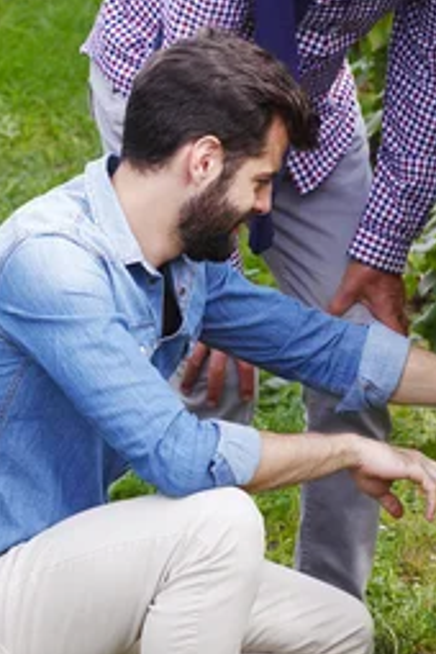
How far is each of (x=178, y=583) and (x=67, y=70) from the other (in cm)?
507

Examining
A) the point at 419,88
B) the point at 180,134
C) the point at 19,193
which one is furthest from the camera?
the point at 19,193

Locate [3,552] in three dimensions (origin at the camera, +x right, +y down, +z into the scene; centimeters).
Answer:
(-34, 36, 349)

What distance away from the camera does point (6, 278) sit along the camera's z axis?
3.34 metres

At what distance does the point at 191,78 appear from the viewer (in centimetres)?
330

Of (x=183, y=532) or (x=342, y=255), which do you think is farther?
(x=342, y=255)

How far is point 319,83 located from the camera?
411 cm

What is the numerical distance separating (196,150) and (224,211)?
108 mm

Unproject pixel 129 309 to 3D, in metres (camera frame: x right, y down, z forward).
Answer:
(-0.14, -0.03, 3.42)

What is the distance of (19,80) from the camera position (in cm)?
809

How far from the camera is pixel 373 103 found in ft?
17.4

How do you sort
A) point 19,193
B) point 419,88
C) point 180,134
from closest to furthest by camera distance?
1. point 180,134
2. point 419,88
3. point 19,193

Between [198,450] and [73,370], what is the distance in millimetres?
238

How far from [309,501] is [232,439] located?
832 mm

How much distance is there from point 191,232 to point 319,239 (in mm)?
839

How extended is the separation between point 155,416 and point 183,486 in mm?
129

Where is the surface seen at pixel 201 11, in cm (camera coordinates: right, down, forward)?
(-3, -55, 375)

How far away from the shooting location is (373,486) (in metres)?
3.60

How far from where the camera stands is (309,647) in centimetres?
374

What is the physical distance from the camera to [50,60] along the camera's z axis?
27.3ft

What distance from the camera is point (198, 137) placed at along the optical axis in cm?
332

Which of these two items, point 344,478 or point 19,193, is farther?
point 19,193
